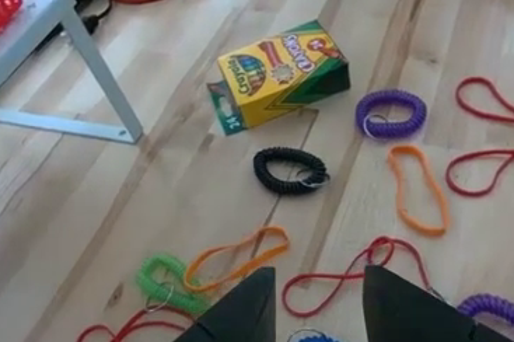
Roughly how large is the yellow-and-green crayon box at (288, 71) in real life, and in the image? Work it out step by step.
Actual span: about 12.1 cm
Endpoints: (213, 100), (339, 52)
Apparent span = sqrt((339 - 213)^2 + (100 - 52)^2) = 135 px
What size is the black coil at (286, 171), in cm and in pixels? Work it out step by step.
Actual span: about 5.3 cm
Endpoints: (255, 171), (325, 171)
Apparent span = 325 - 255 = 70 px
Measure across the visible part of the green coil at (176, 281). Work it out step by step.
Actual span: about 2.8 cm
Endpoints: (167, 302), (185, 265)
Apparent span = sqrt((185 - 167)^2 + (302 - 265)^2) = 41 px
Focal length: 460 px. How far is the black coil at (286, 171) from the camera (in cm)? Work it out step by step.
Depth = focal length * actual span / apparent span = 460 * 5.3 / 70 = 34.8 cm
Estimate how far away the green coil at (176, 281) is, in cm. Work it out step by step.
Depth = focal length * actual span / apparent span = 460 * 2.8 / 41 = 31.4 cm
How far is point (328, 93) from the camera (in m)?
0.382
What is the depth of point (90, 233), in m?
0.351
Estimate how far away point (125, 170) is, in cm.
38.3
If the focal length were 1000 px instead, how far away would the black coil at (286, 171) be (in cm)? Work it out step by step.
Depth = focal length * actual span / apparent span = 1000 * 5.3 / 70 = 75.7 cm
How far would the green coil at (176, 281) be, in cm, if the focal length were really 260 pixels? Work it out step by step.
Depth = focal length * actual span / apparent span = 260 * 2.8 / 41 = 17.8 cm
